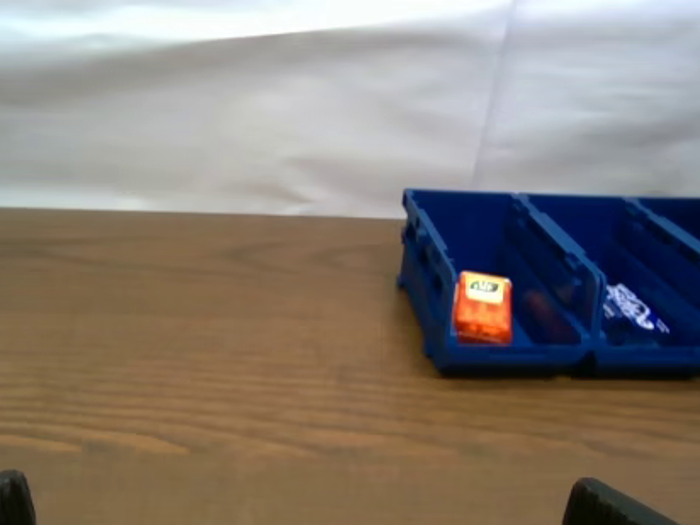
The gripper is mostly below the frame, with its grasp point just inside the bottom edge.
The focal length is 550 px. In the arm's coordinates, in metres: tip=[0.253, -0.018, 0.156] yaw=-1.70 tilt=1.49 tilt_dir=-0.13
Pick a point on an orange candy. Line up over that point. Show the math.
Orange candy: pixel (481, 294)
Going straight down, the gripper lands: below the picture
Gap right in the picture ~ 0.126 m
Gap up in the picture ~ 0.287 m
Picture right, in the arm's axes = (cos(yaw), sin(yaw)) = (cos(-1.70), sin(-1.70)) = (-0.129, -0.992)
Picture up, in the arm's axes = (-sin(yaw), cos(yaw)) = (0.992, -0.129)
Move = gap right * picture right + gap up * picture up = 0.126 * (-0.129, -0.992) + 0.287 * (0.992, -0.129) = (0.268, -0.162) m
New position = tip + move = (0.253, -0.018) + (0.268, -0.162) = (0.521, -0.180) m
Length of the move = sqrt(0.268**2 + (-0.162)**2) = 0.313 m
Lined up before moving (within 0.02 m)? 0.313 >= 0.02, so no
